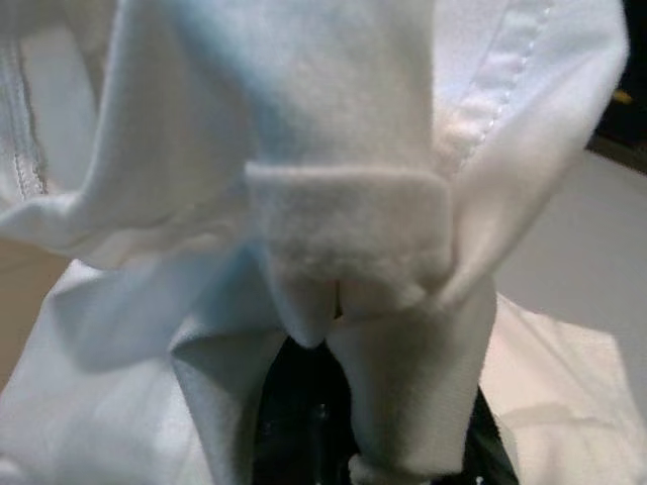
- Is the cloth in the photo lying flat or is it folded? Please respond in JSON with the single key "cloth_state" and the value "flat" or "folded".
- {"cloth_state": "folded"}
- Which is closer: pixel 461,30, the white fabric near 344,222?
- the white fabric near 344,222
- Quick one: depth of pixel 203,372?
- about 74 millimeters
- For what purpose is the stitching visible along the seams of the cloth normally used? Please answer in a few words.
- Joining or hemming fabric
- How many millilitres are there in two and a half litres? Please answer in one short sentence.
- There are 2,500 millilitres in two and a half litres.
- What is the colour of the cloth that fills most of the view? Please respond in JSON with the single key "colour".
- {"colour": "white"}
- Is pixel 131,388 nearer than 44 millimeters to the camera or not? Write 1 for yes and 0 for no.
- 0
